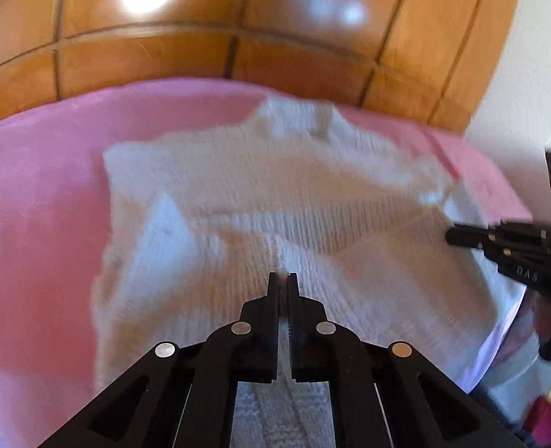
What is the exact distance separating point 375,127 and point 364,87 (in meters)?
0.198

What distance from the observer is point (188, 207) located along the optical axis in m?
0.179

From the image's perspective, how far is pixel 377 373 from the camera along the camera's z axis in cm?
6.4

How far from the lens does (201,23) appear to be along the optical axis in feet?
1.182

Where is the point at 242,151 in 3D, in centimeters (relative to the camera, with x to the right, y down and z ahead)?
(-3.5, -7.7, 25.0)

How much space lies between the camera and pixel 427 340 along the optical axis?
0.137 metres

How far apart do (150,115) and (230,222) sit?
26.7cm

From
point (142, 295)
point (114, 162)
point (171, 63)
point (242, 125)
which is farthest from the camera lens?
point (171, 63)

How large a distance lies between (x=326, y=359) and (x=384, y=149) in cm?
34.9

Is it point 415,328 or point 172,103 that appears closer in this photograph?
point 415,328

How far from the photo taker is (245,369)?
0.066m

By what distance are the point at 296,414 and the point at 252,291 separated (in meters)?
0.074

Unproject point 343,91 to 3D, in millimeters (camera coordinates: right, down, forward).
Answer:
(190, -375, 600)

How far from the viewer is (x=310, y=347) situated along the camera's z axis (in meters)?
0.075

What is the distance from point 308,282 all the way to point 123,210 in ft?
0.492

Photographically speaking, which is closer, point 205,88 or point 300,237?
point 300,237

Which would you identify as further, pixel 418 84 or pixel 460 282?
pixel 418 84

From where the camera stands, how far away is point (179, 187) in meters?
0.192

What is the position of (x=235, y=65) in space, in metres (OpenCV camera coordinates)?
(-0.093, -0.355, 0.461)

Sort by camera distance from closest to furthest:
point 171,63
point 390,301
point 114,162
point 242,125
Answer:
1. point 390,301
2. point 114,162
3. point 242,125
4. point 171,63

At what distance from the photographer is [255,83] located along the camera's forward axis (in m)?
0.510

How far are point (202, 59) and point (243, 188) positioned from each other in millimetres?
412

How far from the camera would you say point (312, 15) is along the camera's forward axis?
40.7 centimetres
